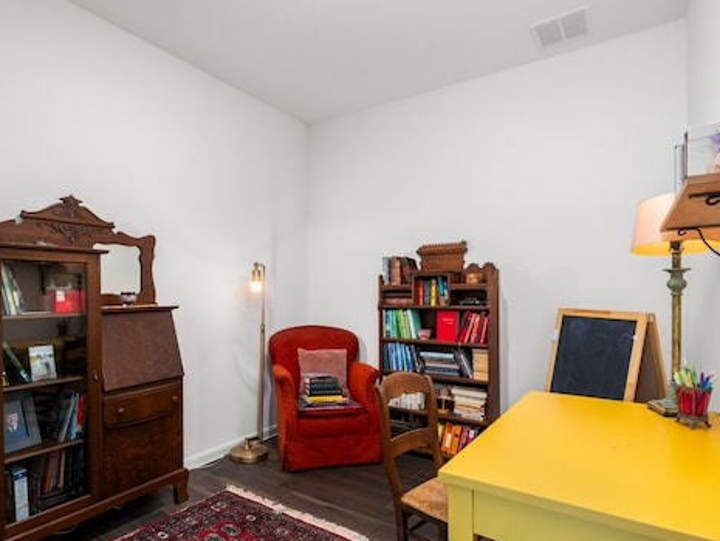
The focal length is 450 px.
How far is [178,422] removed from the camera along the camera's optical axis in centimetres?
260

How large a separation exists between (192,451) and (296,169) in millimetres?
2695

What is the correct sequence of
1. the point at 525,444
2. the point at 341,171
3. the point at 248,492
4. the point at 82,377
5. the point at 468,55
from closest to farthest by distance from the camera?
1. the point at 525,444
2. the point at 82,377
3. the point at 248,492
4. the point at 468,55
5. the point at 341,171

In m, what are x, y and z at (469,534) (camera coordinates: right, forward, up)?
(0.28, 1.16, -0.68)

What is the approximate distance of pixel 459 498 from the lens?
1.16 m

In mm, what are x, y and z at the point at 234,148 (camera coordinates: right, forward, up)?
(-1046, 3677, 1004)

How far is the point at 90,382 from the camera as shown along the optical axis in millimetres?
2180

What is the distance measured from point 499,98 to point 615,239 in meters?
1.35

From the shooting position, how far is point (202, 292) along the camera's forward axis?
3303 millimetres

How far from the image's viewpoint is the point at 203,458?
3.21 meters

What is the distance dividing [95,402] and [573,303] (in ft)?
10.0

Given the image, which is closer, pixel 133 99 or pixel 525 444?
pixel 525 444

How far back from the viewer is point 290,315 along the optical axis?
13.7 ft

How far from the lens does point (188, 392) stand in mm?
3142

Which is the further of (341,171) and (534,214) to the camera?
(341,171)

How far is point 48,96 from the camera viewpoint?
2.44 metres

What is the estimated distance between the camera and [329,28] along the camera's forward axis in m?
2.96

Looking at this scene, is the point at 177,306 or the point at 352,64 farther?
the point at 352,64

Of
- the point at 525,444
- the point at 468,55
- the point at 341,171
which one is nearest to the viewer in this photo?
the point at 525,444

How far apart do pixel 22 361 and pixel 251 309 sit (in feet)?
6.15

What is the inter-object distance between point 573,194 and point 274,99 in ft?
8.27

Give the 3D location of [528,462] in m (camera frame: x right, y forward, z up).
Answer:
(0.45, 1.24, -0.52)

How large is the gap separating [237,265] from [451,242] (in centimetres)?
175
